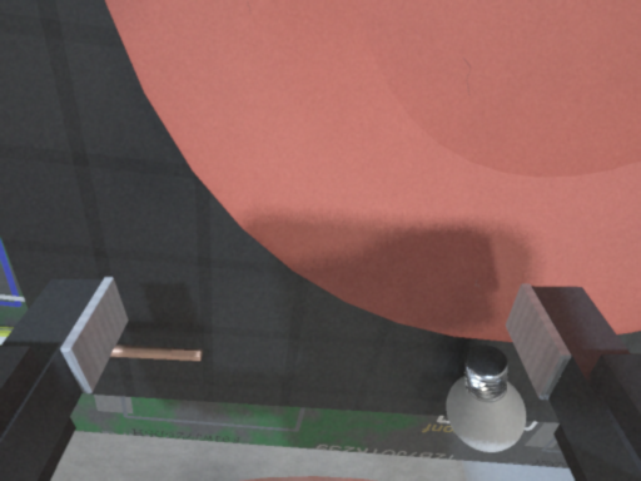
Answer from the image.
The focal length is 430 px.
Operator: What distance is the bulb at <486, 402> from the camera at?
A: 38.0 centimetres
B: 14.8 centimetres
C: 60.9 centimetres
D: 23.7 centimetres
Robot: B
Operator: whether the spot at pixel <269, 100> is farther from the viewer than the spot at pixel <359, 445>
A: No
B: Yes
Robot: A
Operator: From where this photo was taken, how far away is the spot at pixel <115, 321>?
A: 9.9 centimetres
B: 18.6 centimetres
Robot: A
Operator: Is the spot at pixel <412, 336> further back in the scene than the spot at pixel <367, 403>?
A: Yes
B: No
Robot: B
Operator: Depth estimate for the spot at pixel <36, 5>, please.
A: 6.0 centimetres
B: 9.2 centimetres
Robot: B
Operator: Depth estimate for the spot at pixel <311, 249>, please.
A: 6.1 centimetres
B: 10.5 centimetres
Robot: B
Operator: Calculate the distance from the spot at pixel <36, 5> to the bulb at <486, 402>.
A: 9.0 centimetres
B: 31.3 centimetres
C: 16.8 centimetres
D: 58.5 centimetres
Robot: C
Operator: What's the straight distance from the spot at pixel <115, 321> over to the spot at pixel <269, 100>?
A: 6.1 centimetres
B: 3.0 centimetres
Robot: A
